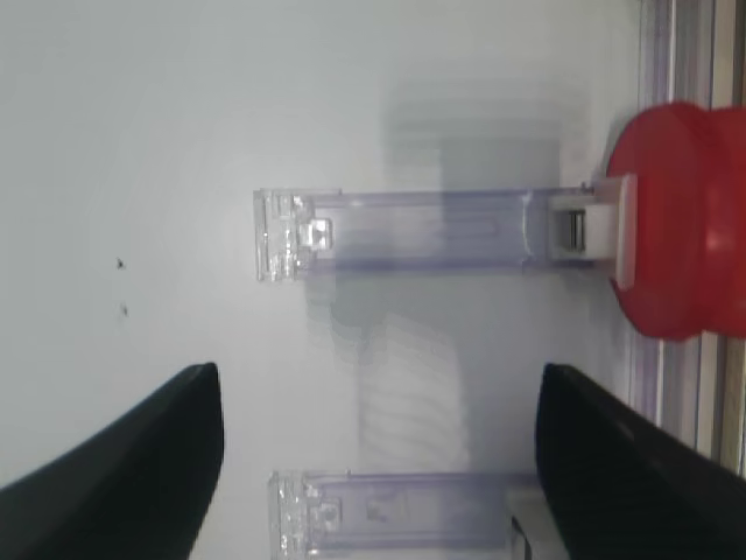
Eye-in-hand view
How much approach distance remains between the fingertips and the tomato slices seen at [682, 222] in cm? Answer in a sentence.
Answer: The forward offset of the tomato slices seen at [682, 222] from the gripper's fingertips along the gripper's pointing direction is 6.8 centimeters.
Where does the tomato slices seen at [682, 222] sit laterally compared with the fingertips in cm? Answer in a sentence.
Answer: For the fingers to line up with the tomato slices seen at [682, 222], the hand should shift 9.6 centimeters to the right.
